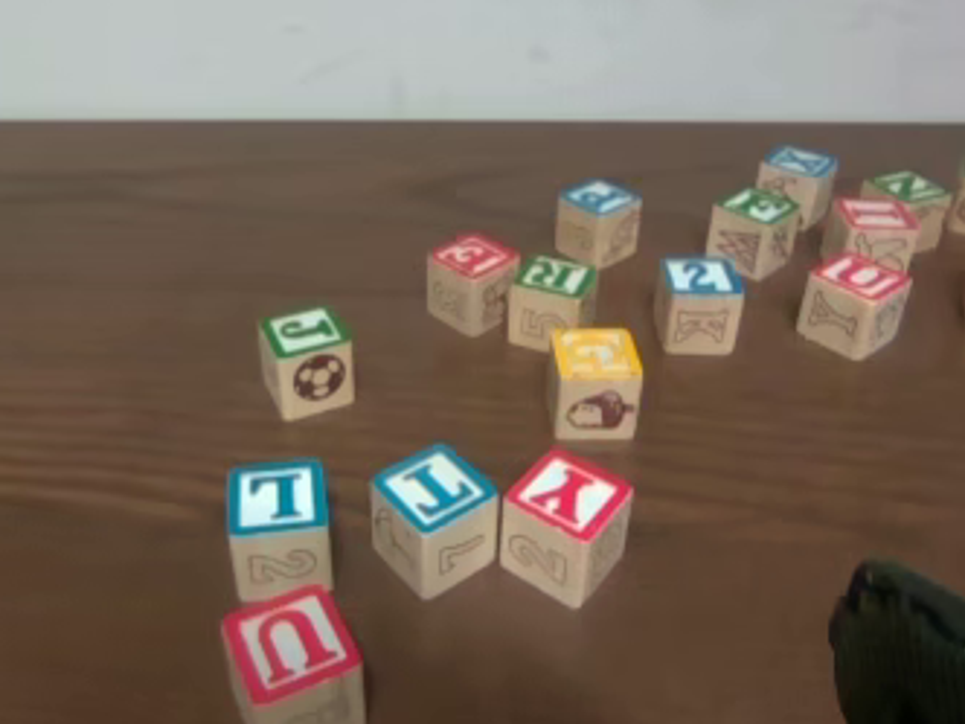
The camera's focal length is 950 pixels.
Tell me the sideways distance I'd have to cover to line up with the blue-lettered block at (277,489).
Left by 2.9 centimetres

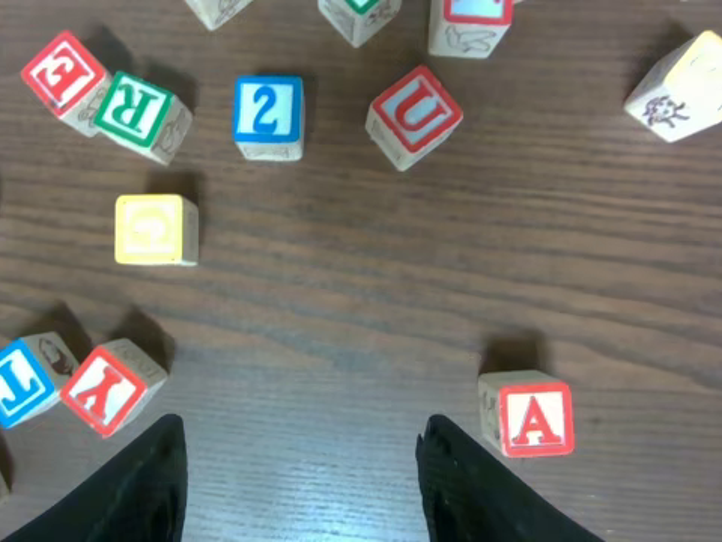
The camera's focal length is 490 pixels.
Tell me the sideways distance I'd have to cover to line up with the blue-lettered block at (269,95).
Left by 1.2 centimetres

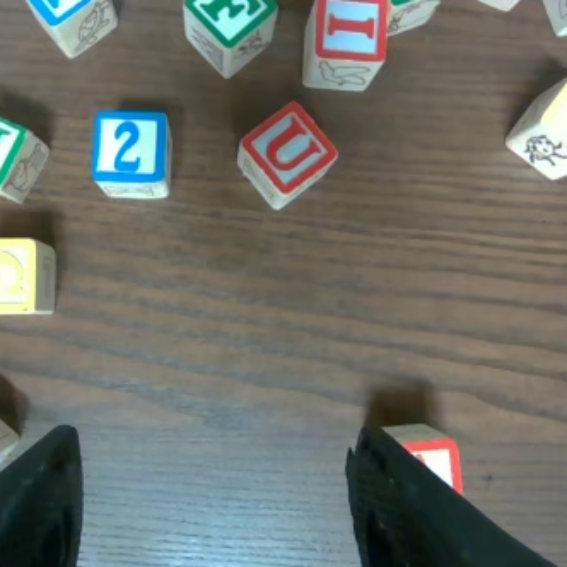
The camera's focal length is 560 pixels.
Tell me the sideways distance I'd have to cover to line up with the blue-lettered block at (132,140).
Left by 3.1 centimetres

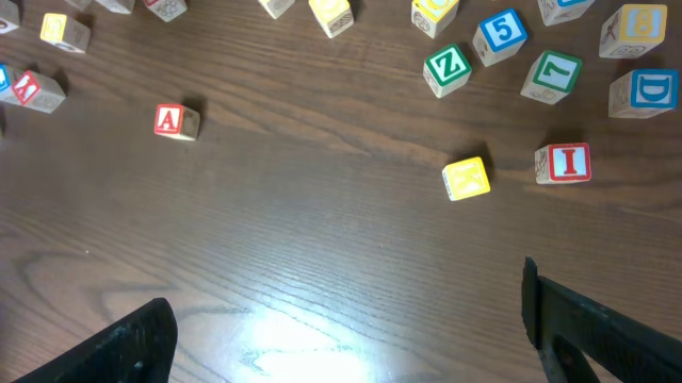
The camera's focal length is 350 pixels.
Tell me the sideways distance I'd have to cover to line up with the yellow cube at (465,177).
Right by 10.5 centimetres

